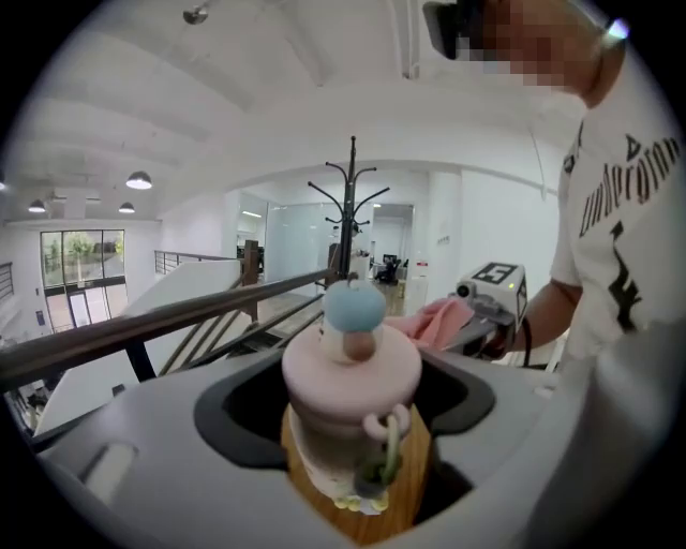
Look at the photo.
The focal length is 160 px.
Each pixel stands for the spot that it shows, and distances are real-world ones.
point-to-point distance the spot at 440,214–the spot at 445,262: 0.82 meters.
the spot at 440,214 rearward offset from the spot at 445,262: 0.34 meters.
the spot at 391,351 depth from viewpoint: 0.09 meters.
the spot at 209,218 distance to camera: 2.60 meters.
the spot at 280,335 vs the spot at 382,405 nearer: The spot at 382,405.
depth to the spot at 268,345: 1.99 meters.
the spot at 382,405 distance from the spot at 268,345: 2.41 meters.
